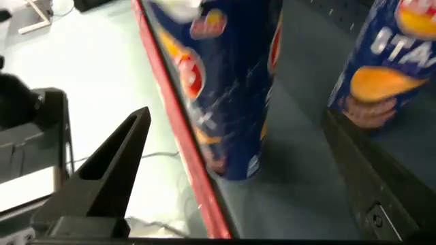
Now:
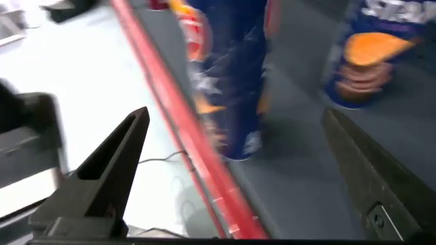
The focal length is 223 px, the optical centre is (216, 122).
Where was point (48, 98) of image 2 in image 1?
[61, 94]
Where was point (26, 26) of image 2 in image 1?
[54, 14]
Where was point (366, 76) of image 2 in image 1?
[372, 111]
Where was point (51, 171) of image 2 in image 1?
[54, 168]
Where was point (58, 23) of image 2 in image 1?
[82, 12]
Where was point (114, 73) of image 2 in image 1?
[131, 65]
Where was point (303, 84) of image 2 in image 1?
[308, 107]
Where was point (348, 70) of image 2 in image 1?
[354, 102]
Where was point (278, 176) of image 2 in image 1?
[268, 206]
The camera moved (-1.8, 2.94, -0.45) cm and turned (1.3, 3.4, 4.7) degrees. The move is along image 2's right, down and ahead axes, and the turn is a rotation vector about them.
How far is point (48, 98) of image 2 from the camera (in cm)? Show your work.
Same point in image 1: (61, 94)
Lens distortion: small
With the camera's turn undone = (61, 94) rotated by (-1.3, -3.4, -4.7) degrees = (39, 112)
Parallax in y = 112 − 98 = 14 px
Pixels from centre = 112 − 122 = -10 px
Depth = (focal length × move down − pixels from centre × move ahead) / parallax = (223 × 2.94 − (-10) × (-0.45)) / 14 = (655.62 − 4.5) / 14 = 651.12 / 14 = 46.5 cm
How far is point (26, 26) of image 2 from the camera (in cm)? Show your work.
Same point in image 1: (54, 14)
Lens distortion: small
With the camera's turn undone = (54, 14) rotated by (-1.3, -3.4, -4.7) degrees = (26, 30)
Parallax in y = 30 − 26 = 4 px, too small to triangulate
Depth by eye ≈ 226.6 cm
